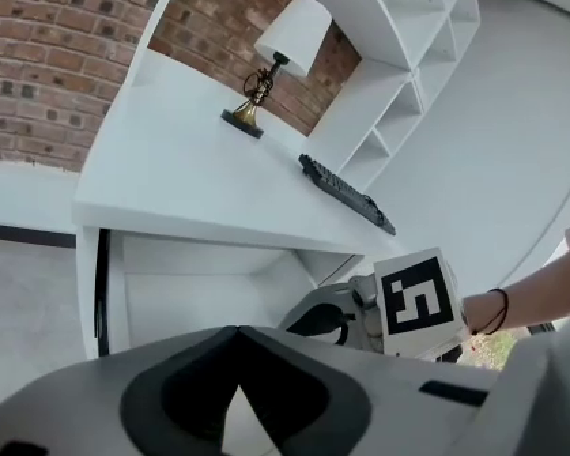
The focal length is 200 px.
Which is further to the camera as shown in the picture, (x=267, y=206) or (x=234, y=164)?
(x=234, y=164)

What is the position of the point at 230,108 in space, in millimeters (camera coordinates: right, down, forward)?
(-161, -393, 596)

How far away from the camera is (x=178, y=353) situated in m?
0.07

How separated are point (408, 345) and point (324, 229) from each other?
0.16m

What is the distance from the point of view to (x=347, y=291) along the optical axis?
0.22 meters

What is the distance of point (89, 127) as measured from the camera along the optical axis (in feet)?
1.41

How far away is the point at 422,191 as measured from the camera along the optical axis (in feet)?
3.44

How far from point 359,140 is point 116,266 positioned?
801 mm

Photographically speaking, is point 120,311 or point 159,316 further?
point 159,316

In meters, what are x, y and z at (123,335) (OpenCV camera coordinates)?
(-0.135, 0.096, 0.130)

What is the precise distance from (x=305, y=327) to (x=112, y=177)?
25.1cm

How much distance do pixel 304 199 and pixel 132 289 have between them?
11.14 inches

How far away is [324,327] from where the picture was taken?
0.817 feet

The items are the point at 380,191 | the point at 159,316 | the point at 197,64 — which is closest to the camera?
the point at 159,316

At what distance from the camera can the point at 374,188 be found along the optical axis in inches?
47.65

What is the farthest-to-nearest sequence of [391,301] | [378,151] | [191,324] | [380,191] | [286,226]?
[380,191]
[378,151]
[191,324]
[286,226]
[391,301]

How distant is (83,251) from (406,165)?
1.35 meters

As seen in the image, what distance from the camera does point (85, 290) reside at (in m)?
0.12

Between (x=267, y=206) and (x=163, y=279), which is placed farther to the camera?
(x=163, y=279)

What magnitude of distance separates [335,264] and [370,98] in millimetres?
662

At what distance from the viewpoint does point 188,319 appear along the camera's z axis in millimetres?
254

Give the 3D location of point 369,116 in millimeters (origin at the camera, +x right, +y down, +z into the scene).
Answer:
(321, -399, 702)

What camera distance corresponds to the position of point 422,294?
5.68 inches
